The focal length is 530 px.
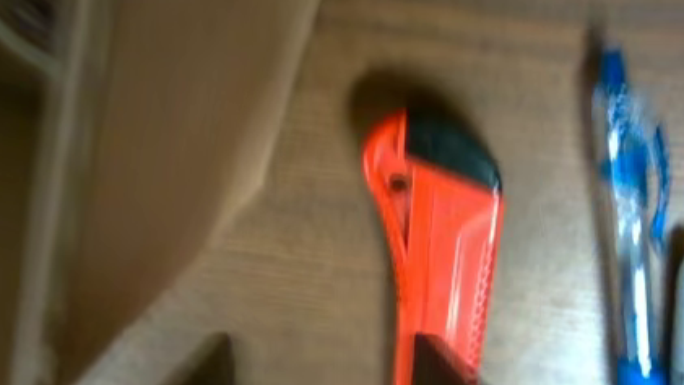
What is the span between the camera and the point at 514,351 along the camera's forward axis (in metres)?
0.171

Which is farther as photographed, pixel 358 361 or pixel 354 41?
pixel 358 361

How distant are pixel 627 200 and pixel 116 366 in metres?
0.182

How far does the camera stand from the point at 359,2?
14.1 centimetres

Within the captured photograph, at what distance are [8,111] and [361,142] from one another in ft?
0.374

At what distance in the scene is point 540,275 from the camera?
0.526 ft

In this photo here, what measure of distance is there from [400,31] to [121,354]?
0.154m

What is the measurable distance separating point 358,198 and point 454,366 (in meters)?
0.085

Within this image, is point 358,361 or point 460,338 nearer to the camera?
point 460,338

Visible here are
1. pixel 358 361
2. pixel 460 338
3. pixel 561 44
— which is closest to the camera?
pixel 561 44

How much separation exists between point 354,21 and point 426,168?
4.5 cm

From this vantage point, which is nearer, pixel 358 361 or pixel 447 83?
pixel 447 83

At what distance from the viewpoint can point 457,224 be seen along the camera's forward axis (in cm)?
14.4

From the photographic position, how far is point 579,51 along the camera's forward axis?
137mm

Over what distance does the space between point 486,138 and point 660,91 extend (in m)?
0.045

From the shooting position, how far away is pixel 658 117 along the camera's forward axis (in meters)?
0.140

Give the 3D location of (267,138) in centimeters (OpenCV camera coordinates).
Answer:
(-2.3, -1.6, 15.8)

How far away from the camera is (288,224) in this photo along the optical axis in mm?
168

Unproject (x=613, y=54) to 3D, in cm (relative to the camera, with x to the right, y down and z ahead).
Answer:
(6.9, -3.5, 13.3)

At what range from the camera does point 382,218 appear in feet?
0.489

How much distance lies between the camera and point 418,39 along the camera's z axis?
142 mm

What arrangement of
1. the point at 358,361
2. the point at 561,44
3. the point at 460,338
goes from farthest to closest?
the point at 358,361 > the point at 460,338 > the point at 561,44

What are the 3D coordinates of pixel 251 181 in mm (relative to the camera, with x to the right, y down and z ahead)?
(-28, -4, 162)
